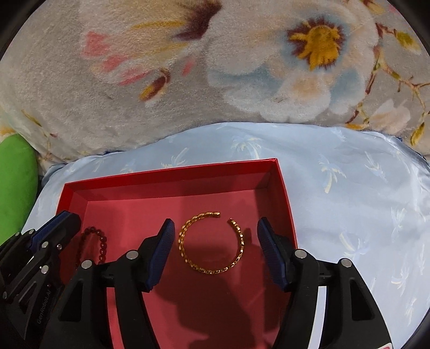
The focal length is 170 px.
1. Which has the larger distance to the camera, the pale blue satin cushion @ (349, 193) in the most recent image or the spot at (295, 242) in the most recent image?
The pale blue satin cushion @ (349, 193) in the most recent image.
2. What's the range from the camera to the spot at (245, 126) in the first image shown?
21.6 cm.
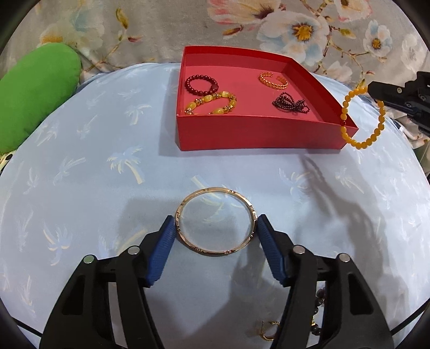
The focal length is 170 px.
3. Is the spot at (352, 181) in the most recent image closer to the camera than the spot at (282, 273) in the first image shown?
No.
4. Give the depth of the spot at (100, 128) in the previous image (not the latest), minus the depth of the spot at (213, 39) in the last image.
-10.0 cm.
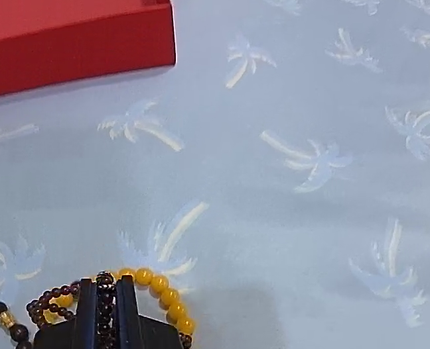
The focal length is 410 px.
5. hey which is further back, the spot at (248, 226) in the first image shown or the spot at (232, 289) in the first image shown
The spot at (248, 226) in the first image shown.
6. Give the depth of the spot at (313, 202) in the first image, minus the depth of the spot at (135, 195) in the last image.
-5.8 cm.
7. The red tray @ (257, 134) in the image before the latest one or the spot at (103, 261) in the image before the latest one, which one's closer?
The spot at (103, 261) in the image before the latest one.
